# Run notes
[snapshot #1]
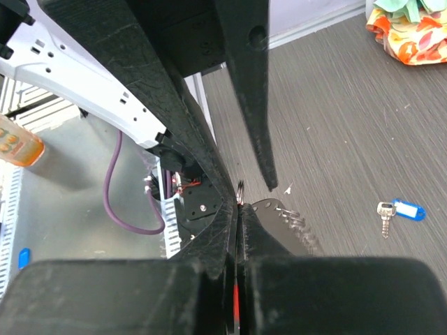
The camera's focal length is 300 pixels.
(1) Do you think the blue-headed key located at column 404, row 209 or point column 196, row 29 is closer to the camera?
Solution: point column 196, row 29
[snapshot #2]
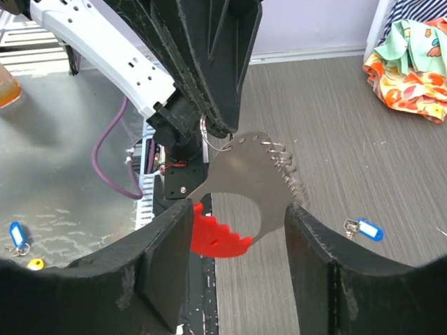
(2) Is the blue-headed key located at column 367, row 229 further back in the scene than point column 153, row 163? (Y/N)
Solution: N
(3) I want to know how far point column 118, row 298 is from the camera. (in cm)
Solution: 6.1 centimetres
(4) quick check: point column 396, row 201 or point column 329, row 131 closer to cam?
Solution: point column 396, row 201
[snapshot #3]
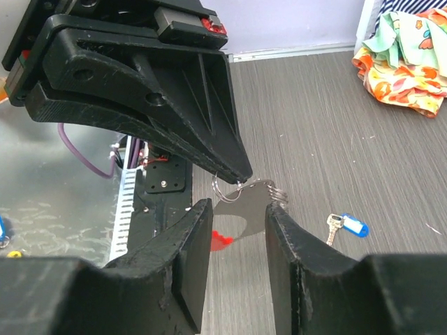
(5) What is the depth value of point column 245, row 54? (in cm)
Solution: 70.9 centimetres
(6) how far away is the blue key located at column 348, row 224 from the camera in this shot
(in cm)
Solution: 45.6 centimetres
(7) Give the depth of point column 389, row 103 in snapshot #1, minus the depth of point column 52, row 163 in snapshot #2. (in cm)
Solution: -9.4 centimetres
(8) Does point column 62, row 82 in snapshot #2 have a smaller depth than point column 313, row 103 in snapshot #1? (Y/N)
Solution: N
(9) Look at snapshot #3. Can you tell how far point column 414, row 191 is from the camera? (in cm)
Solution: 47.5 centimetres
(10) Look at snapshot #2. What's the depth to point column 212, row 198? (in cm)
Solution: 53.2 centimetres
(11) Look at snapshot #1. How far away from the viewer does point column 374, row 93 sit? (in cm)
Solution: 51.6 centimetres
